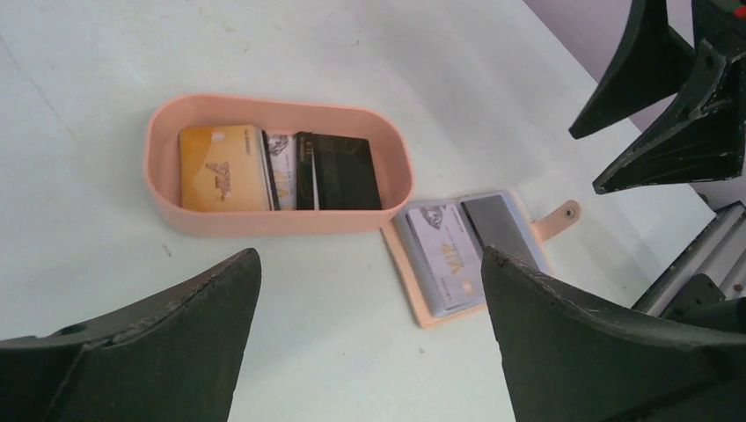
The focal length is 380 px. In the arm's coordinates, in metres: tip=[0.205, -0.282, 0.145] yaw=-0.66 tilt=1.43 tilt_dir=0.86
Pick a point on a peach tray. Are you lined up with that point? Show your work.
Peach tray: pixel (198, 109)
Where the gripper would land, going straight down: (302, 334)
Offset right in the image ≈ -0.100 m
Offset up in the image ≈ 0.150 m
Image right, in the arm's axes = (cos(yaw), sin(yaw)) = (cos(-0.66), sin(-0.66)) = (0.790, -0.613)
Image up, in the arm's axes = (-sin(yaw), cos(yaw)) = (0.613, 0.790)
Move = offset right · image right + offset up · image up = -0.100 · (0.790, -0.613) + 0.150 · (0.613, 0.790) = (0.013, 0.180) m
New position = tip + move = (0.205, -0.282) + (0.013, 0.180) = (0.218, -0.102) m
Length of the move = √(0.013² + 0.180²) = 0.180 m
Lined up (within 0.02 m)? 0.180 ≥ 0.02, so no
